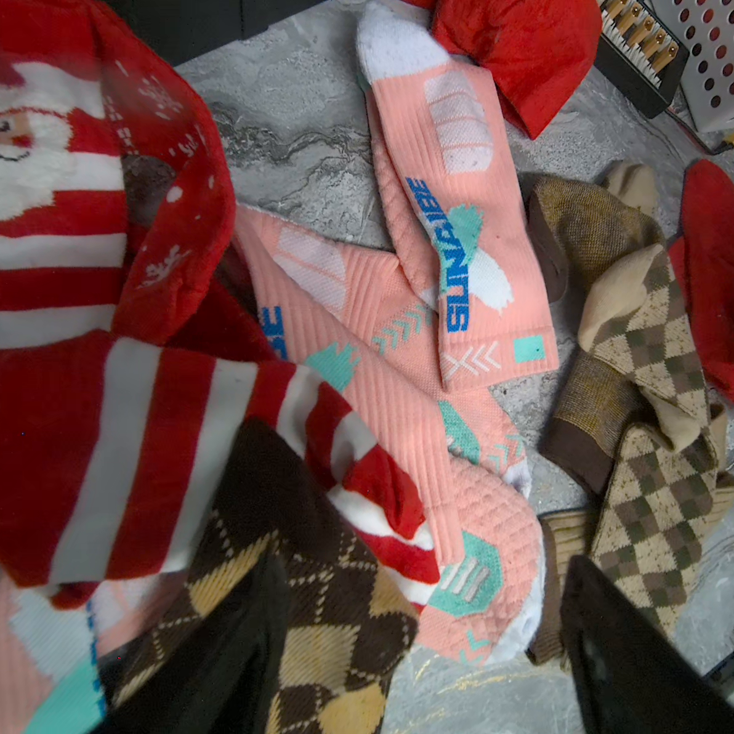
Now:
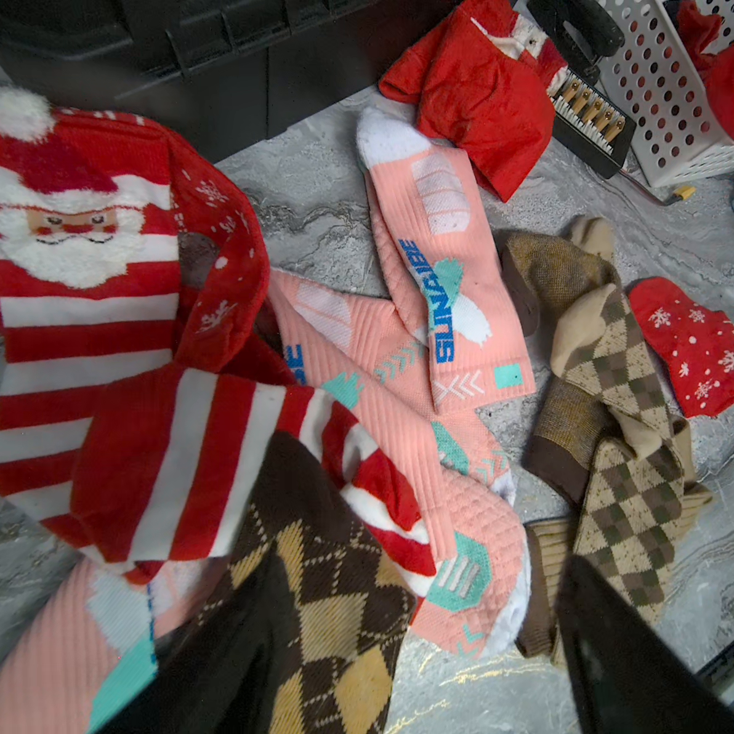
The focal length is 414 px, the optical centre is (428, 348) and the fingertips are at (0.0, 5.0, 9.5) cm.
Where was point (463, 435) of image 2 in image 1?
[474, 417]
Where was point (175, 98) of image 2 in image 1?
out of view
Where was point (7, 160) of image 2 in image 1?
out of view
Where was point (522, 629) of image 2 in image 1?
[533, 639]
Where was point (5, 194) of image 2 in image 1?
out of view
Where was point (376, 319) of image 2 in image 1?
[376, 276]
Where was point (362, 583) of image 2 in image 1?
[352, 612]
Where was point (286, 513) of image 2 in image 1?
[258, 522]
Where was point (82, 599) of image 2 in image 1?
[4, 616]
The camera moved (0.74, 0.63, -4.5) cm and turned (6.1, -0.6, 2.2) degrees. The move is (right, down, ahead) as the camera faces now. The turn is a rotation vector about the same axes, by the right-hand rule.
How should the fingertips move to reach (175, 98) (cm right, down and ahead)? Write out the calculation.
In image 1: out of view, so can't triangulate
Depth by eye ≈ 20.2 cm
Right of the camera ≈ -12.4 cm
Down from the camera ≈ -11.5 cm
From the fingertips = (right, down, depth) − fingertips = (-12.4, -11.5, 20.2) − (0.0, 5.0, 9.5) = (-12.4, -16.5, 10.7) cm
Would closing now pinch that exact spot? no
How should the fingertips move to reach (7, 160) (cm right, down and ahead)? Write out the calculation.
In image 1: out of view, so can't triangulate
Depth by eye ≈ 16.8 cm
Right of the camera ≈ -17.2 cm
Down from the camera ≈ -7.2 cm
From the fingertips = (right, down, depth) − fingertips = (-17.2, -7.2, 16.8) − (0.0, 5.0, 9.5) = (-17.2, -12.2, 7.3) cm
Would closing now pinch that exact spot? no
